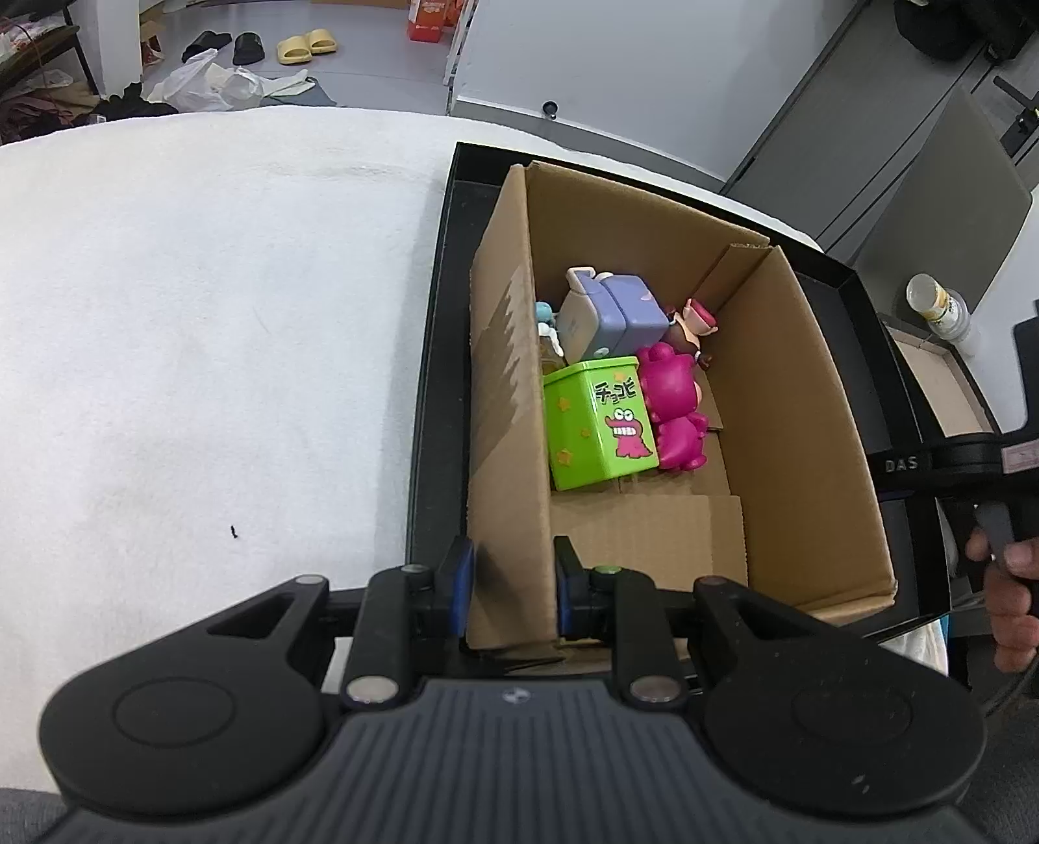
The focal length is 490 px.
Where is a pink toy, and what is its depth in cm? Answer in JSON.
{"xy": [669, 385], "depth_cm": 23.2}
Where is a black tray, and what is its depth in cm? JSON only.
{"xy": [885, 400], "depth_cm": 36.2}
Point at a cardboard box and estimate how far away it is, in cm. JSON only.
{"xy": [780, 511], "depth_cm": 21.9}
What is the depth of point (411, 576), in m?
0.102
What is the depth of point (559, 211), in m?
0.219
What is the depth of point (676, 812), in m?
0.036
